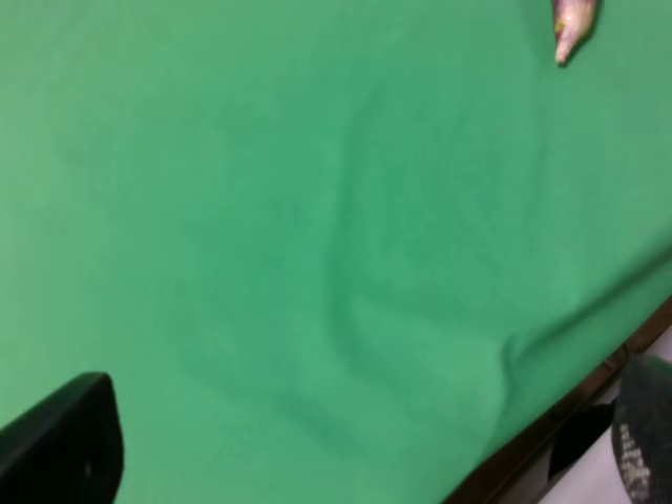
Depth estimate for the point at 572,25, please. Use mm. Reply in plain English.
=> It's about 421 mm away.
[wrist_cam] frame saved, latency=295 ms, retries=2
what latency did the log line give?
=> 295 ms
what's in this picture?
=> a slightly wrinkled green cloth covers a surface, with the tip of a purplish, pale-ended object at the top and dark gripper parts at the bottom corners.
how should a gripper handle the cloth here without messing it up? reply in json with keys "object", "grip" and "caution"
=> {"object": "green cloth", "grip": "pinch a fold or a loose edge gently", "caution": "lift slowly so things resting on it don't slide or roll off"}
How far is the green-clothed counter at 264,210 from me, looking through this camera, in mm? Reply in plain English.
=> 408 mm or so.
